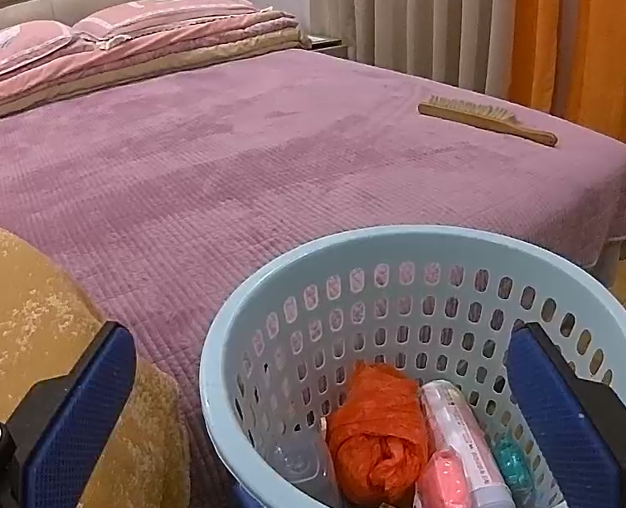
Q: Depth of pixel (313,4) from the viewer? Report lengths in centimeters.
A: 259.5 cm
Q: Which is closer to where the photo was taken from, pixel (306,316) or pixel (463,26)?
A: pixel (306,316)
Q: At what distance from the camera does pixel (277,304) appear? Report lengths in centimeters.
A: 35.0 cm
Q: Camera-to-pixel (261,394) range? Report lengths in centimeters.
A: 33.4 cm
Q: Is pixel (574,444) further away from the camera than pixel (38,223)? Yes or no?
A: no
